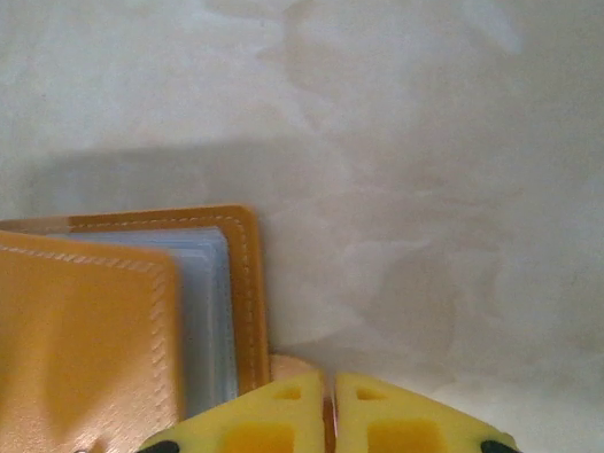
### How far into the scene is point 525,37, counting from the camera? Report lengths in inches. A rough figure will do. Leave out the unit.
4

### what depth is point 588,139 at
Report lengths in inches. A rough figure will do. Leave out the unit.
4

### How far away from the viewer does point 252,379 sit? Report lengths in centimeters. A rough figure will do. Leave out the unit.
12

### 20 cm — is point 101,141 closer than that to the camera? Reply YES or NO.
YES.

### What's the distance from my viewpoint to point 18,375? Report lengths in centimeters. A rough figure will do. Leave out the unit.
11

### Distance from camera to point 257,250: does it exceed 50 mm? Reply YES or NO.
YES.

